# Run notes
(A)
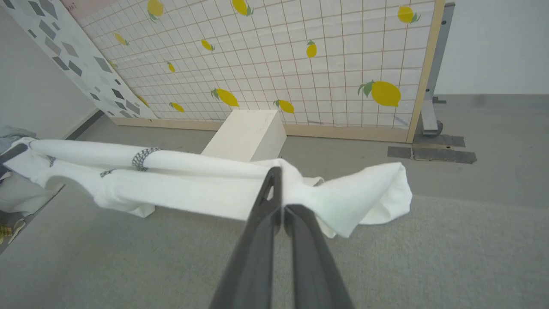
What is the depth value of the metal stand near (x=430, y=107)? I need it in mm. 723 millimeters
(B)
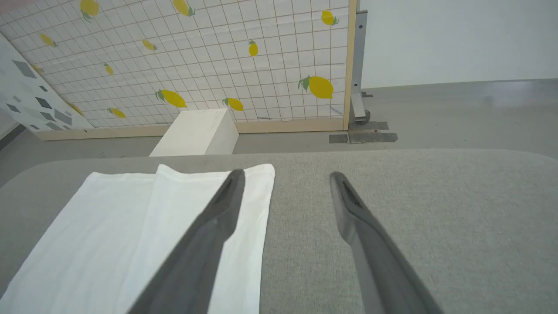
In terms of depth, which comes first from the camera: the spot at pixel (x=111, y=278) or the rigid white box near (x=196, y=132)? The spot at pixel (x=111, y=278)
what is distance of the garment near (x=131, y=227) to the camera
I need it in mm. 286 millimeters
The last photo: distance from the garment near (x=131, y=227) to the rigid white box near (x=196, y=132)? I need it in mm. 563 millimeters
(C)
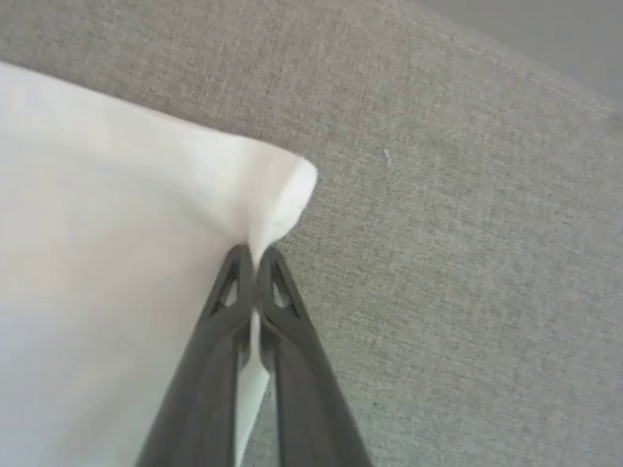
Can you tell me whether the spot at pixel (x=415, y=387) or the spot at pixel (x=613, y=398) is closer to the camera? The spot at pixel (x=415, y=387)
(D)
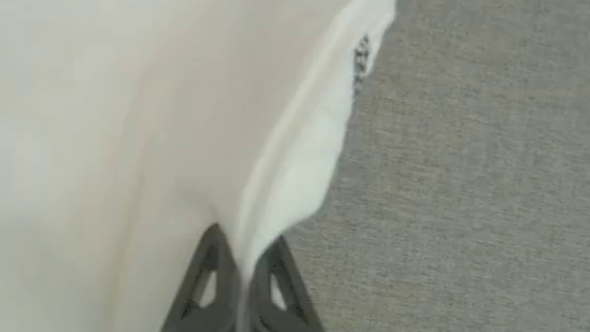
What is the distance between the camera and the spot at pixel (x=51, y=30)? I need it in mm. 138 millimeters
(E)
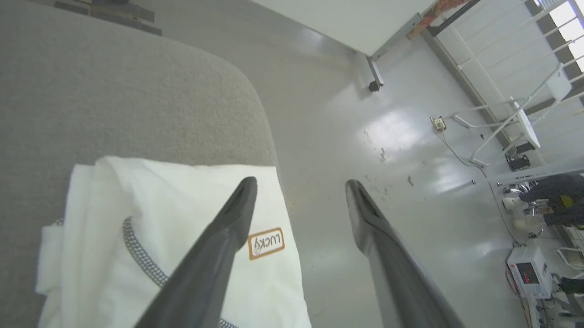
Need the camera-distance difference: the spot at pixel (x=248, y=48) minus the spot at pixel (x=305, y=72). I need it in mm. -154 millimeters
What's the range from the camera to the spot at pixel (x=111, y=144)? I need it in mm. 168 millimeters
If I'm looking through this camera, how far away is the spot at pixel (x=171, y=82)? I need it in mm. 219 millimeters
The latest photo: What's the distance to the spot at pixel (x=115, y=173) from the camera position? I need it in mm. 158 millimeters
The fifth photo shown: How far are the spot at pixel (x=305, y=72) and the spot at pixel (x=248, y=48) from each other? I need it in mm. 263 millimeters
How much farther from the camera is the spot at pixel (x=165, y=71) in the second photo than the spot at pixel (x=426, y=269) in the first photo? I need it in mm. 594 millimeters
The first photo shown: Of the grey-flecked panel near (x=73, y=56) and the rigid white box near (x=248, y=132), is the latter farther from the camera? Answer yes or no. No
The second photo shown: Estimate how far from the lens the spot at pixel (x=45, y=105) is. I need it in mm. 1035 millimeters
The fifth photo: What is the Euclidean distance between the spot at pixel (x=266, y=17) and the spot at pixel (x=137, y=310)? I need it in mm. 1051 millimeters
